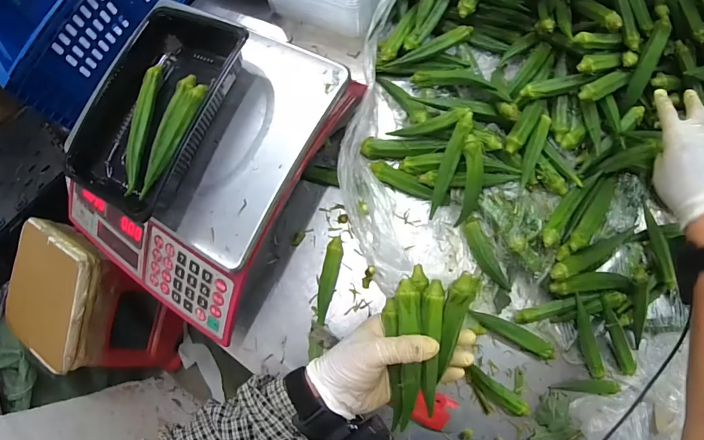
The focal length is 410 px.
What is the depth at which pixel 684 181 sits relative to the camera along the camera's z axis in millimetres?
261

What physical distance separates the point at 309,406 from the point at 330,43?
1.396 ft

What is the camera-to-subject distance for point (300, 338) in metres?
0.441

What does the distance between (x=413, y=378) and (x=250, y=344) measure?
0.716ft

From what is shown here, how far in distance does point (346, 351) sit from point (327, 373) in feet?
0.082

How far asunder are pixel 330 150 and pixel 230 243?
175mm

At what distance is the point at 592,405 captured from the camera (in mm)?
364

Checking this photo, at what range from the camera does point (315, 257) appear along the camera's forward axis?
457mm

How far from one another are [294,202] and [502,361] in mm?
294

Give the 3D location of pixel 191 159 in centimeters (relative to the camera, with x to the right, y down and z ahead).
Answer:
(-15.8, -5.6, 37.4)

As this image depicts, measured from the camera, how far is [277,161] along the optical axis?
372 millimetres

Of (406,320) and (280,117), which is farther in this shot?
(280,117)

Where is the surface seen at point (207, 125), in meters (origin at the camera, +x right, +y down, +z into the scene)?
(-0.142, -0.088, 0.374)

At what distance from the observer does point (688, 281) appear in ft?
0.862

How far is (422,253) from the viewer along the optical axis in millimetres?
445

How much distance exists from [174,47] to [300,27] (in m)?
0.188

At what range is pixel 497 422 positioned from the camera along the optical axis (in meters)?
0.399

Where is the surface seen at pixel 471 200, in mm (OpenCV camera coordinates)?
(123, -21, 414)

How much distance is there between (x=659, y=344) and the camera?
0.384 m
